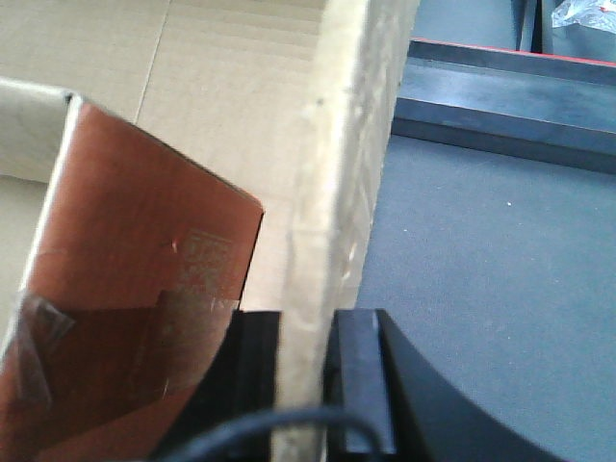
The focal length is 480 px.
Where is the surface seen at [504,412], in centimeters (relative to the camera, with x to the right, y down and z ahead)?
(22.5, 22.3, 54.6)

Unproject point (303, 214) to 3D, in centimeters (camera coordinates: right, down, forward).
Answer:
(-0.1, 0.0, 8.2)

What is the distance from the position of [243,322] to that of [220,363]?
0.036 ft

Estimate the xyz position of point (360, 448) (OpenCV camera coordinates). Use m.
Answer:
(0.008, 0.036, 0.075)

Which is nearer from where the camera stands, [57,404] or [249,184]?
[57,404]

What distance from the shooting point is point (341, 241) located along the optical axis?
9.1 centimetres

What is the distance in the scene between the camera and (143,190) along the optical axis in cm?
15.1

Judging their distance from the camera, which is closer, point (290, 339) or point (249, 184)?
point (290, 339)

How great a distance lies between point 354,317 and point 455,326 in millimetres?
521

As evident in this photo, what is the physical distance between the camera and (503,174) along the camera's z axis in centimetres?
69.5

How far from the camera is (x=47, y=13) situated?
1.045ft

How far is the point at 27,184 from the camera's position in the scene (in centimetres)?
26.8

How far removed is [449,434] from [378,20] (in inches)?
3.19

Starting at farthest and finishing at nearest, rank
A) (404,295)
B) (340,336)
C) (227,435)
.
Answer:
1. (404,295)
2. (340,336)
3. (227,435)

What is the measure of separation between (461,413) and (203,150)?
9.68 inches

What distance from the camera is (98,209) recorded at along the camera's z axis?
13.1 cm

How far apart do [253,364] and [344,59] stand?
0.058 metres

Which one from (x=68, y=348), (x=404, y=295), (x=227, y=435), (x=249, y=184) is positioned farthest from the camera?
(x=404, y=295)

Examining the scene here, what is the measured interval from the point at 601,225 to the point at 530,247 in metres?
0.107

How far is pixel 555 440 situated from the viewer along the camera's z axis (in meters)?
0.514

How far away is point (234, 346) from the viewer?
96 millimetres

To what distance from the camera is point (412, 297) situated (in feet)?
2.003

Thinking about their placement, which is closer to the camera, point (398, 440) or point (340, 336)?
point (398, 440)
